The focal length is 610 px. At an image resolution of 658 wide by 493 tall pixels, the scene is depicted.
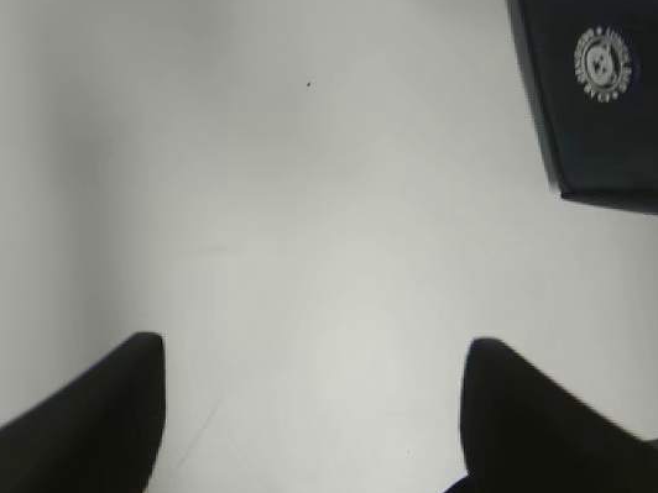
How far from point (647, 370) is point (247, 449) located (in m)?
0.26

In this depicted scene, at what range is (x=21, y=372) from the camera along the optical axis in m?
0.39

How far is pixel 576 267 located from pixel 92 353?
309 mm

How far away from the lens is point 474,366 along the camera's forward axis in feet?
0.38

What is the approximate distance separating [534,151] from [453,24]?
92 millimetres

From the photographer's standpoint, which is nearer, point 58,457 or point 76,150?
point 58,457

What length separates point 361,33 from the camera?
0.37 m

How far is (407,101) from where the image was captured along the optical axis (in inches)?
14.72

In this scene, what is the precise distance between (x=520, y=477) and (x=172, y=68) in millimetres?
333

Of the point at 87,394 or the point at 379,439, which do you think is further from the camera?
the point at 379,439

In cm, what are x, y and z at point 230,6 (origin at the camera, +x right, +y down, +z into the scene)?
(-6.0, -14.6, 36.6)

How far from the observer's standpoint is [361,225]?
0.38 metres

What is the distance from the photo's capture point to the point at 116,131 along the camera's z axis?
37.2 centimetres

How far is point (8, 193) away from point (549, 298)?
0.34 meters

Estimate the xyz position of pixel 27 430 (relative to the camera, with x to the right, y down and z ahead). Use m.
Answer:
(-0.039, 0.024, 0.079)

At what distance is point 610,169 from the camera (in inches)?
14.35

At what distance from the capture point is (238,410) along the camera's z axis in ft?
1.29

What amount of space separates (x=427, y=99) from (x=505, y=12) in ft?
0.22

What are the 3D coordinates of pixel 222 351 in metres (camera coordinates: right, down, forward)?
(-0.068, 0.067, 0.388)

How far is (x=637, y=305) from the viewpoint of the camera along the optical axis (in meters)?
0.39

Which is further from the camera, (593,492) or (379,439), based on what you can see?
(379,439)
